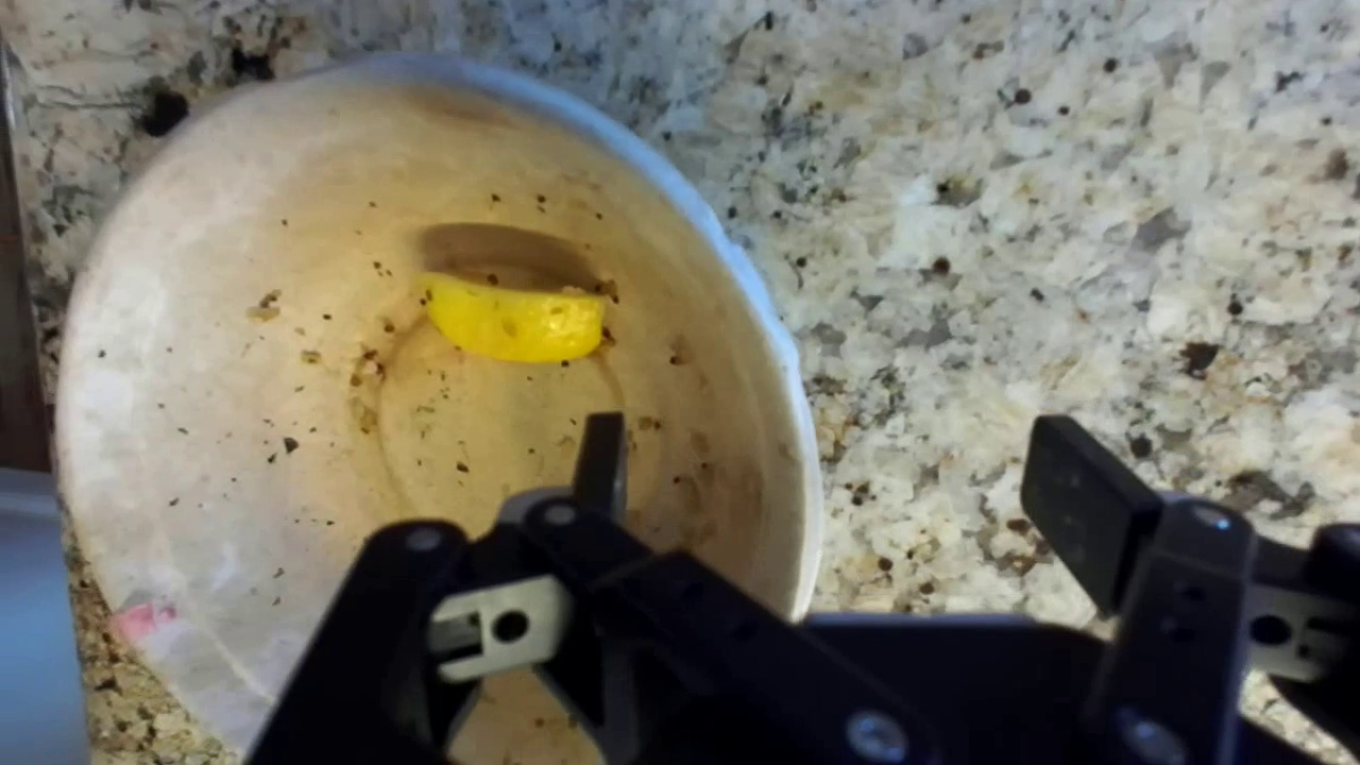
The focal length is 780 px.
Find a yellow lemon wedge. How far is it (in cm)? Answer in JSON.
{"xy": [516, 325], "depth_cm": 21.9}
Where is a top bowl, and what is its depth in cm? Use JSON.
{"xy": [281, 421], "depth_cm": 24.9}
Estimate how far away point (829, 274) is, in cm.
22.7
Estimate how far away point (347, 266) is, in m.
0.228
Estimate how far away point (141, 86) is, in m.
0.260
